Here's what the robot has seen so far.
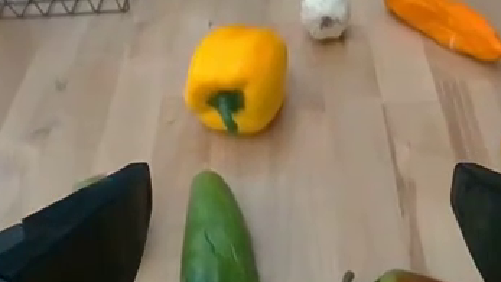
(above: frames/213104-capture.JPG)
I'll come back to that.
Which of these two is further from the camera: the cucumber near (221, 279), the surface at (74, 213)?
The cucumber near (221, 279)

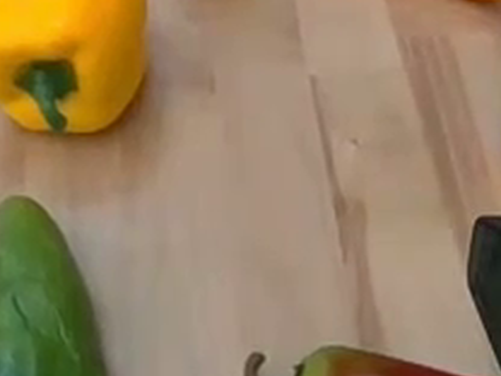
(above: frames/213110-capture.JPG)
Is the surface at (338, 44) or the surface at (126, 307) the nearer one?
The surface at (126, 307)

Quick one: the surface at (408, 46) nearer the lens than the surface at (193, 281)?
No

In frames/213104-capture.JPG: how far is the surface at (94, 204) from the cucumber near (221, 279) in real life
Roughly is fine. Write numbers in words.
Twenty centimetres

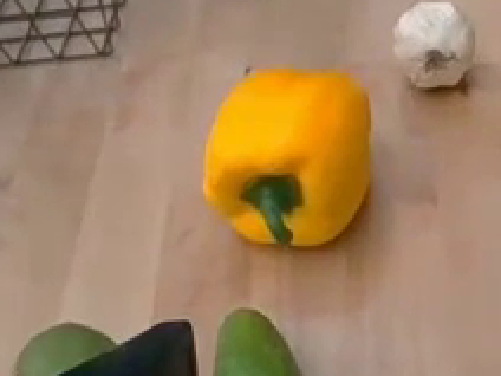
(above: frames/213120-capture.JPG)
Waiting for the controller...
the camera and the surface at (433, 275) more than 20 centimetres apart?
Yes

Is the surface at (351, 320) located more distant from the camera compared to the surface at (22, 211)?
No

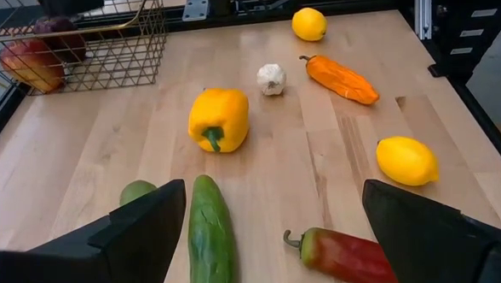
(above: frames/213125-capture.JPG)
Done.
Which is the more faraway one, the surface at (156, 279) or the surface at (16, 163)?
The surface at (16, 163)

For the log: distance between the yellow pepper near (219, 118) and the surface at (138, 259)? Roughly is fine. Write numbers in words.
Twenty-seven centimetres

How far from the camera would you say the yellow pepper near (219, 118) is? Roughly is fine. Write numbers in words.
Thirty-three centimetres

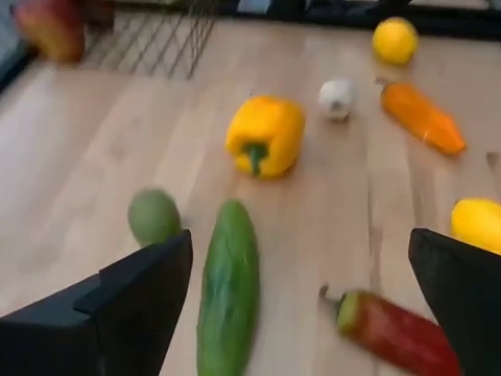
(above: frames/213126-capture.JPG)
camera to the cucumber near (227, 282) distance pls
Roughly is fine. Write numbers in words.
Twenty-six centimetres

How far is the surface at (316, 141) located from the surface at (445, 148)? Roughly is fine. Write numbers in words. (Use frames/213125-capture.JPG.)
Sixteen centimetres

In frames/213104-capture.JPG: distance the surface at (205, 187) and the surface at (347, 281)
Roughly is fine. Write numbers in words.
Eleven centimetres

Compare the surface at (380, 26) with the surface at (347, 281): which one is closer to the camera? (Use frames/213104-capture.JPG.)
The surface at (347, 281)

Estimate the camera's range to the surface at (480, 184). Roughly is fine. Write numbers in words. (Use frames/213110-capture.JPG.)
Thirty-six centimetres

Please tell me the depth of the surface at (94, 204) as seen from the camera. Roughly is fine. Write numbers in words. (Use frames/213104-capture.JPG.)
Eight centimetres

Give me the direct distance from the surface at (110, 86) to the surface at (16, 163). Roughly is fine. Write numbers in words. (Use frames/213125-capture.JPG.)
Nineteen centimetres

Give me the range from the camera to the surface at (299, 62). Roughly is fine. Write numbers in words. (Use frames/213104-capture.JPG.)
Forty-two centimetres

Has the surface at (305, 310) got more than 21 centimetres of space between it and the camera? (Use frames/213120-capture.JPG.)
Yes

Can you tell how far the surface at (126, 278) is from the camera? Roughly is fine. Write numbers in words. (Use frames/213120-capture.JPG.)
Thirty-nine centimetres

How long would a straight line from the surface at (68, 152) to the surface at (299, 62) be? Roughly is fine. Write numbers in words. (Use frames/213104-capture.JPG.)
Twenty-one centimetres

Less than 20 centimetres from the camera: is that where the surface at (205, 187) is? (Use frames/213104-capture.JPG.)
No

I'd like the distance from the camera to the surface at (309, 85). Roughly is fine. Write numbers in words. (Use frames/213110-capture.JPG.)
Thirty-nine centimetres

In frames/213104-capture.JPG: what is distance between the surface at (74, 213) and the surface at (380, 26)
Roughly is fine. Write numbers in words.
Forty-one centimetres

